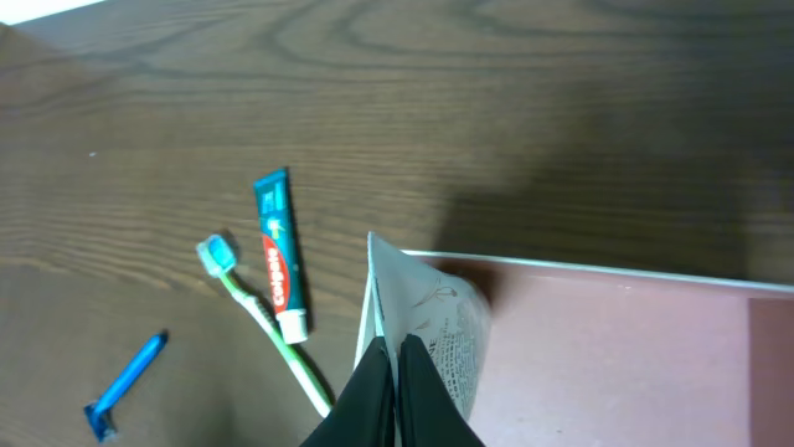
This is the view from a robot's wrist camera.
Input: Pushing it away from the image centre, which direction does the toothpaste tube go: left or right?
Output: left
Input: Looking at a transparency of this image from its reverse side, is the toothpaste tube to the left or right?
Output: right
